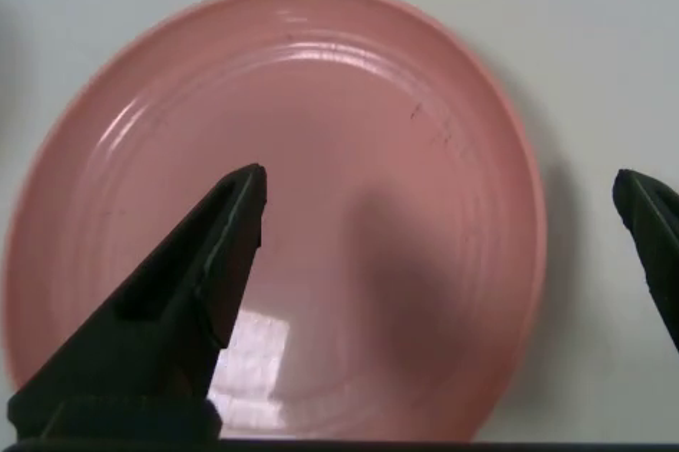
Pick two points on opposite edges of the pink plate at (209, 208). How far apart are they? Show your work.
Real span ≈ 19.4 cm
Opposite edges: (19, 204), (544, 216)
Apparent span = √((544 − 19)² + (216 − 204)²) = 525 px
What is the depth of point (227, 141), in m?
0.199
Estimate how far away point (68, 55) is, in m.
0.228
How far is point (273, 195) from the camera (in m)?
0.193
